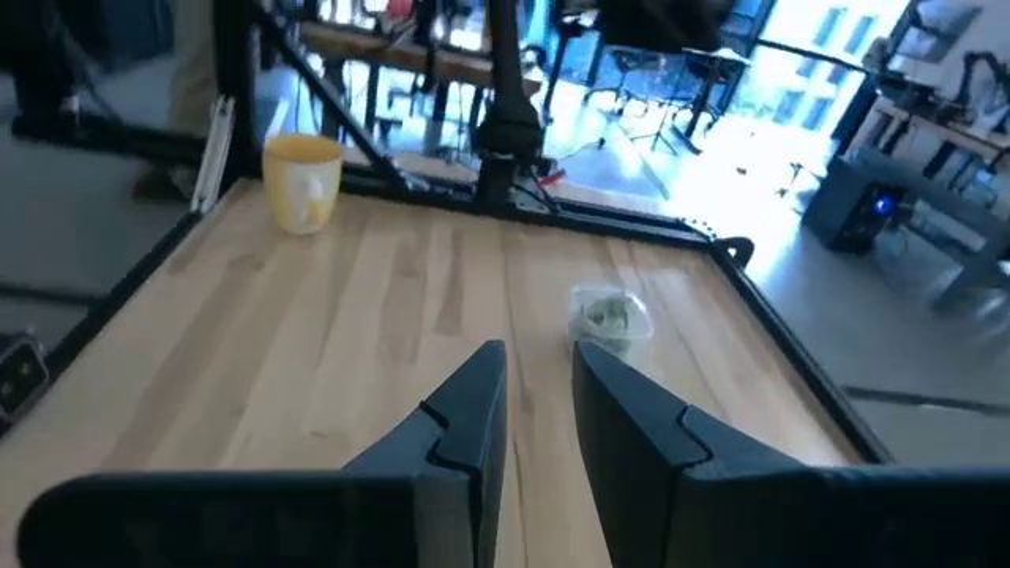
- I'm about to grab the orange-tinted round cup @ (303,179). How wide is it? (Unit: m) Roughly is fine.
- roughly 0.08 meters
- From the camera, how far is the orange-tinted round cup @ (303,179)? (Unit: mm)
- It's 571 millimeters away.
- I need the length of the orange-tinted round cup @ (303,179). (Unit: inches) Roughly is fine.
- About 5 inches, I think.
